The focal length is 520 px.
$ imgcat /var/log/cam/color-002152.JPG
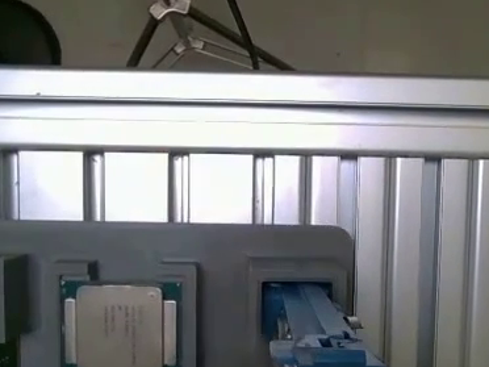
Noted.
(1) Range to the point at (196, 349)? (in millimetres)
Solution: 223
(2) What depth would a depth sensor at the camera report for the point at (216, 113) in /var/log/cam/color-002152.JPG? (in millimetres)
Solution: 248
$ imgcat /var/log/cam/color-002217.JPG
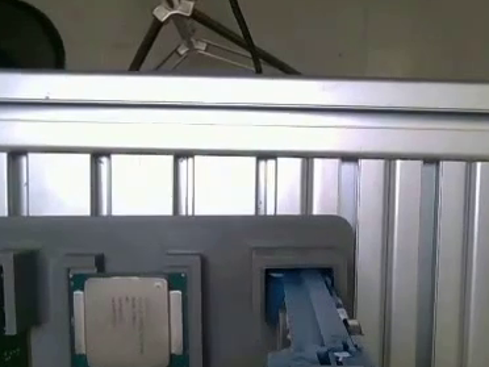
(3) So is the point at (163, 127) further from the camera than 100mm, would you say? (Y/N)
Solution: Y
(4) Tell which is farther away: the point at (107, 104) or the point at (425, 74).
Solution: point at (425, 74)
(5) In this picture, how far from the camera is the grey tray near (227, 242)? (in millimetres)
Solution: 236
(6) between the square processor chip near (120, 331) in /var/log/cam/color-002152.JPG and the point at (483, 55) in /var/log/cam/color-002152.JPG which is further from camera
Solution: point at (483, 55) in /var/log/cam/color-002152.JPG
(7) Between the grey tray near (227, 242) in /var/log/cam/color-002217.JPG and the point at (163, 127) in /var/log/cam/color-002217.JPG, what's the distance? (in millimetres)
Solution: 64
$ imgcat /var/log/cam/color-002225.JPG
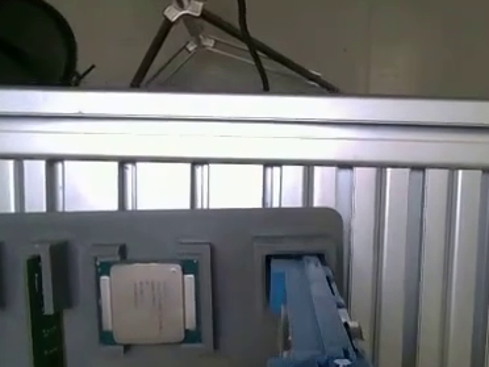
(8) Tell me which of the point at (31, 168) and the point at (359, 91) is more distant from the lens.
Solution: point at (359, 91)
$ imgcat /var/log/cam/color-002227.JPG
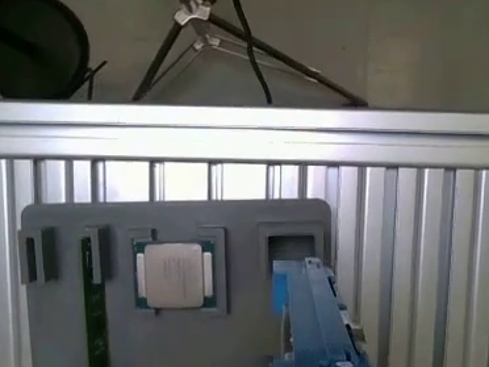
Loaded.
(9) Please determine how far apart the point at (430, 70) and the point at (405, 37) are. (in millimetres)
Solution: 89
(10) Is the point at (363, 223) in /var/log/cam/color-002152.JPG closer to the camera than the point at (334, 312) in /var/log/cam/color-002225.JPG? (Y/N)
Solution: N
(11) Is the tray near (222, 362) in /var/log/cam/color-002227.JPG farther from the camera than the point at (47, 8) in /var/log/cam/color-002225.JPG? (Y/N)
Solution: N
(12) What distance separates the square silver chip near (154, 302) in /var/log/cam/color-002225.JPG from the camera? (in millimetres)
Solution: 263
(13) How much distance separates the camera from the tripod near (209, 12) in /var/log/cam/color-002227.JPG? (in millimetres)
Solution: 789
